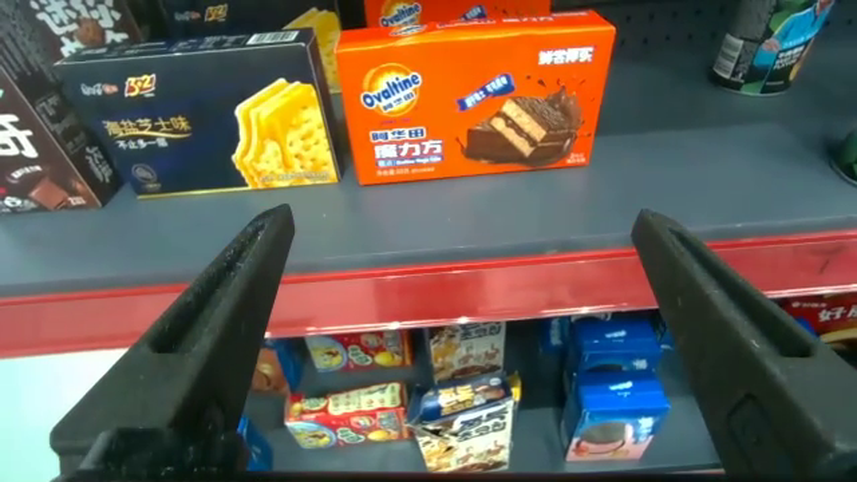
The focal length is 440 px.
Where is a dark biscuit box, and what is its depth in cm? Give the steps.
Position in the image: (201, 114)
Edge pixels: (87, 125), (328, 105)
Span in the image = √((328 - 87)² + (125 - 105)²) = 242 px
Actual span ≈ 16.8 cm
Distance from the camera = focal length × actual span / span in the image = 440 × 16.8 / 242 = 30.5 cm
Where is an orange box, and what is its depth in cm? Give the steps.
Position in the image: (477, 98)
Edge pixels: (345, 108), (603, 87)
Span in the image = √((603 - 345)² + (108 - 87)²) = 259 px
Actual span ≈ 17.3 cm
Distance from the camera = focal length × actual span / span in the image = 440 × 17.3 / 259 = 29.4 cm
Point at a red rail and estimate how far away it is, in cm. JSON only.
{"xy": [442, 289], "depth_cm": 28.0}
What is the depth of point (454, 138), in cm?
31.3
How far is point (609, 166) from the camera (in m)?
0.336
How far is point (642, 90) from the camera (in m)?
0.427
